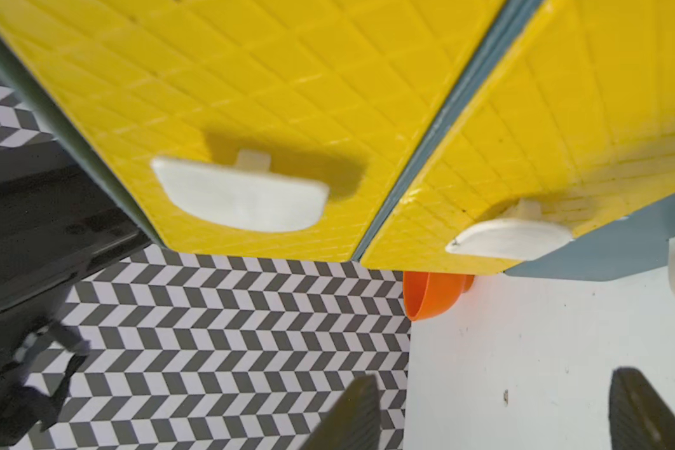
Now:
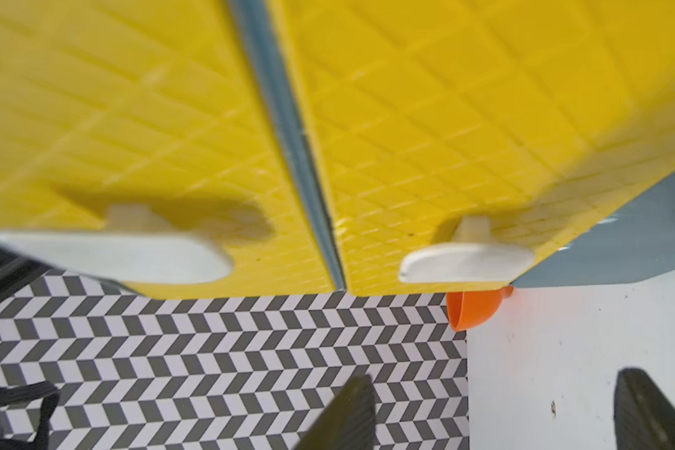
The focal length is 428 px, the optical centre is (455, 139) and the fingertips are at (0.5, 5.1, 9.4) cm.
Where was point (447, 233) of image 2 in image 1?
[497, 212]
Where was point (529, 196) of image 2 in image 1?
[585, 187]
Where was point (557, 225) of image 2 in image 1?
[586, 216]
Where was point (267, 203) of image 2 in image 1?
[376, 165]
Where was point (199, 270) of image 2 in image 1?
[293, 218]
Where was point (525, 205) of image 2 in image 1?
[575, 195]
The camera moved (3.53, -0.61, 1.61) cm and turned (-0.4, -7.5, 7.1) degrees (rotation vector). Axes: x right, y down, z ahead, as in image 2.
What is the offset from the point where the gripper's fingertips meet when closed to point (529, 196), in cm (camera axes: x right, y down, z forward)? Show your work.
Match in image 1: (585, 187)
Lens distortion: small
Corrected for the turn = (585, 187) rotated by (0.4, 7.5, -7.1) degrees = (654, 166)
Shift in x = 654 − 529 = 125 px
Pixels from centre = 654 − 455 = 199 px
Depth = (focal length × move right − pixels from centre × move ahead) ÷ shift = (428 × 3.53 − 199 × 1.61) ÷ 125 = (1510.84 − 320.39) ÷ 125 = 1190.45 ÷ 125 = 9.5 cm
Right of the camera = (x − centre x) × depth ÷ focal length = (529 − 455) × 9.5 ÷ 428 = 1.6 cm
Down from the camera = (y − centre y) × depth ÷ focal length = (196 − 139) × 9.5 ÷ 428 = 1.3 cm
Offset = (right, down, depth) − fingertips = (1.6, 1.3, 9.5) − (0.5, 5.1, 9.4) = (1.1, -3.8, 0.1) cm
Would closing now pinch that exact spot? no
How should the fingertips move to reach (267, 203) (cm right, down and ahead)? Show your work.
Match in image 1: (376, 165)
Lens distortion: small
Corrected for the turn = (376, 165) rotated by (0.4, 7.5, -7.1) degrees = (436, 168)
Shift in x = 436 − 267 = 169 px
Pixels from centre = 436 − 455 = -19 px
Depth = (focal length × move right − pixels from centre × move ahead) ÷ shift = (428 × 3.53 − (-19) × 1.61) ÷ 169 = (1510.84 − (-30.59)) ÷ 169 = 1541.43 ÷ 169 = 9.1 cm
Right of the camera = (x − centre x) × depth ÷ focal length = (267 − 455) × 9.1 ÷ 428 = -4.0 cm
Down from the camera = (y − centre y) × depth ÷ focal length = (203 − 139) × 9.1 ÷ 428 = 1.4 cm
Offset = (right, down, depth) − fingertips = (-4.0, 1.4, 9.1) − (0.5, 5.1, 9.4) = (-4.5, -3.7, -0.3) cm
Would closing now pinch that exact spot? no
